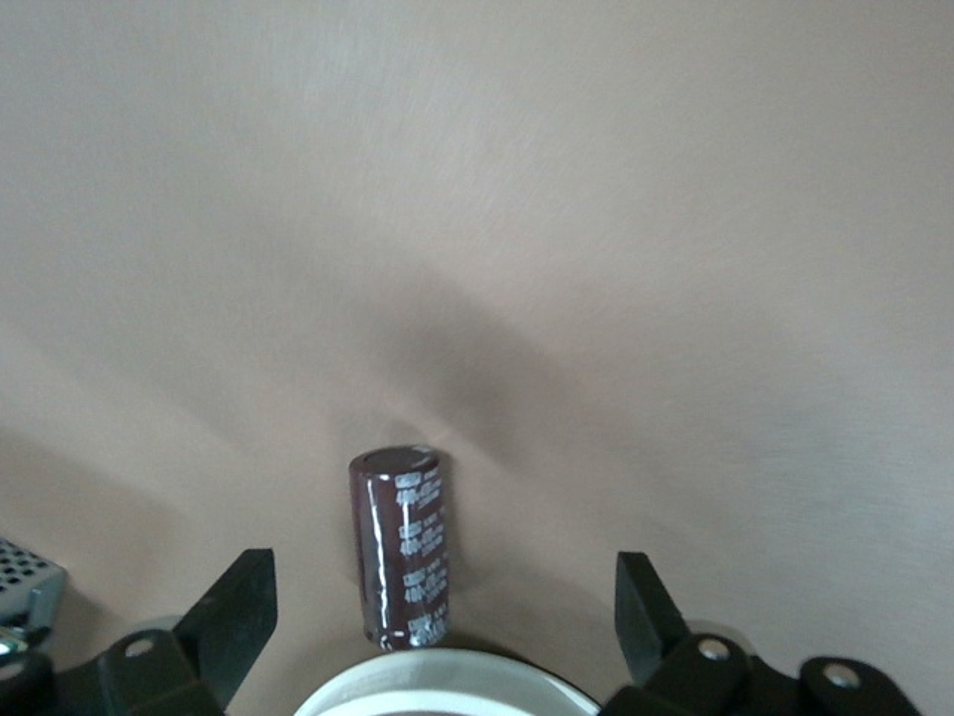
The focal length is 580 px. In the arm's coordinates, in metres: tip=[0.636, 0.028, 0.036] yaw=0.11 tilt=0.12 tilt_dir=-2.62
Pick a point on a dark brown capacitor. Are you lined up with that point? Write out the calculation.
Dark brown capacitor: at (400, 545)
Where the gripper would land: (465, 523)
Offset right in the image ≈ -0.018 m
Offset up in the image ≈ 0.003 m
Image right, in the arm's axes = (cos(yaw), sin(yaw)) = (cos(0.11), sin(0.11)) = (0.994, 0.110)
Image up, in the arm's axes = (-sin(yaw), cos(yaw)) = (-0.110, 0.994)
Move = offset right · image right + offset up · image up = -0.018 · (0.994, 0.110) + 0.003 · (-0.110, 0.994) = (-0.018, 0.001) m
New position = tip + move = (0.636, 0.028) + (-0.018, 0.001) = (0.618, 0.029) m
Distance to move = √((-0.018)² + 0.001²) = 0.018 m
Lined up (within 0.02 m)? 0.018 < 0.02, so yes
